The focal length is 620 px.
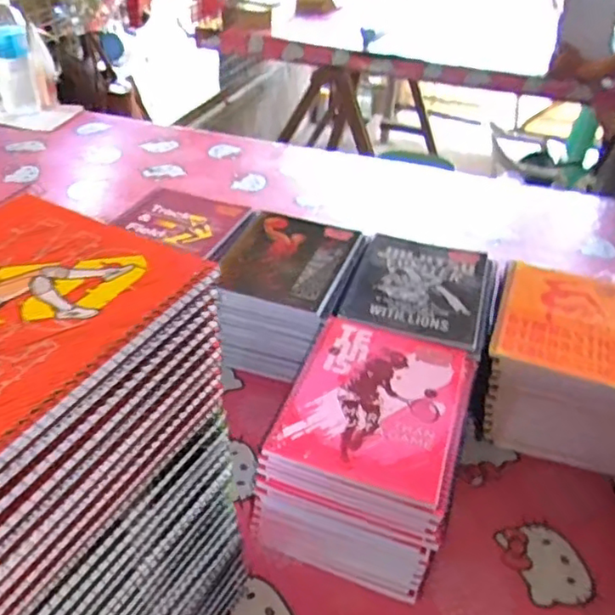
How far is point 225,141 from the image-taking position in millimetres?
1340

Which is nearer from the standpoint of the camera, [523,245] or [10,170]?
[523,245]

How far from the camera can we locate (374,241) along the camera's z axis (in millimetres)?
804

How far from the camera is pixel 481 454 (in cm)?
68.7

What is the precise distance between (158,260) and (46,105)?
4.467 feet

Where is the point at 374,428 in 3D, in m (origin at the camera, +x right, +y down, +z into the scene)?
(0.059, 0.107, 0.555)

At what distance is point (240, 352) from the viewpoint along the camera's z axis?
0.73 m

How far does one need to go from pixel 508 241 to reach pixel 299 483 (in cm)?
68.7

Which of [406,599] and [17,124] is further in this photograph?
[17,124]

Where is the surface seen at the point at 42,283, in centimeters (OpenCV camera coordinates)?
(-13.7, -1.2, 31.3)

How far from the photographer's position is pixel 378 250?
789 millimetres

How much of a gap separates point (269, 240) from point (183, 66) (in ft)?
5.38

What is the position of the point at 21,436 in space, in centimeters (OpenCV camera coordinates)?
(-11.0, 5.0, 23.5)

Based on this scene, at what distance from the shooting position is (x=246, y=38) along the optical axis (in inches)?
81.90

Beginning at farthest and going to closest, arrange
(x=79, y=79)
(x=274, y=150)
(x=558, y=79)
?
(x=558, y=79)
(x=79, y=79)
(x=274, y=150)

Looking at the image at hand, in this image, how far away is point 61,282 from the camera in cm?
31.5

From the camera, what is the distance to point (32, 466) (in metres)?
0.25

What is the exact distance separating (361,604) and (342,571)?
0.099 ft

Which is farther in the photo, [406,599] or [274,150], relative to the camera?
[274,150]

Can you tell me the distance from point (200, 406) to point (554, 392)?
41.5 cm

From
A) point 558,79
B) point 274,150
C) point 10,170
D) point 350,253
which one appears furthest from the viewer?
point 558,79

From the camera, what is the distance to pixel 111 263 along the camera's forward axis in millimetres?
330

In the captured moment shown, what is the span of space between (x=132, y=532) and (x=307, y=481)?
20.3 centimetres
